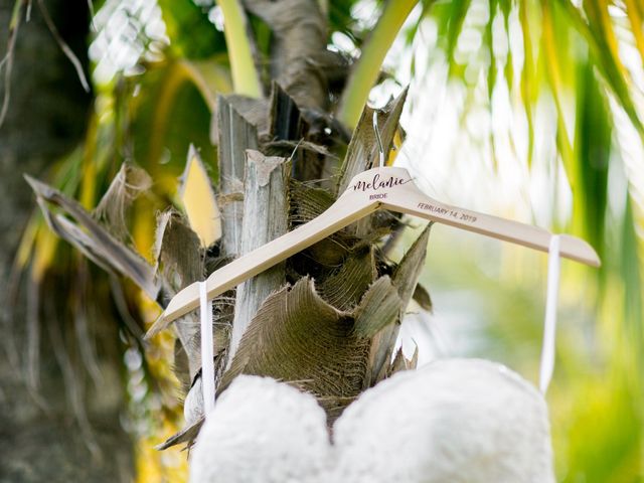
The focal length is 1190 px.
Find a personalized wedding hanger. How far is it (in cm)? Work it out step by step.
Pixel: (355, 209)
Edge pixels: (150, 330), (585, 242)
Span in pixels = √((585 − 150)² + (330 − 242)²) = 444 px
Physical span ≈ 42.0 cm
Distance from the camera = focal length × physical span / span in pixels = 1190 × 42.0 / 444 = 112.6 cm
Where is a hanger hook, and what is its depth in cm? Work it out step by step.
Pixel: (378, 138)
Edge pixels: (374, 111), (382, 166)
Span in pixels = √((382 − 374)² + (166 − 111)²) = 56 px
Physical span ≈ 5.6 cm
Distance from the camera = focal length × physical span / span in pixels = 1190 × 5.6 / 56 = 119.0 cm
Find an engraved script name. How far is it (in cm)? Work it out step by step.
Pixel: (379, 183)
Edge pixels: (351, 186), (410, 179)
Span in pixels = √((410 − 351)² + (186 − 179)²) = 59 px
Physical span ≈ 5.6 cm
Distance from the camera = focal length × physical span / span in pixels = 1190 × 5.6 / 59 = 112.9 cm
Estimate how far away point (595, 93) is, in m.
1.481
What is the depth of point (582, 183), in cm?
139.8
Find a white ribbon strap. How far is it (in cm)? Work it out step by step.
Pixel: (549, 315)
Edge pixels: (545, 391), (555, 234)
Span in pixels = √((555 − 545)² + (391 − 234)²) = 157 px
Physical span ≈ 13.9 cm
Distance from the camera = focal length × physical span / span in pixels = 1190 × 13.9 / 157 = 105.4 cm
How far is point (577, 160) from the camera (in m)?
1.414
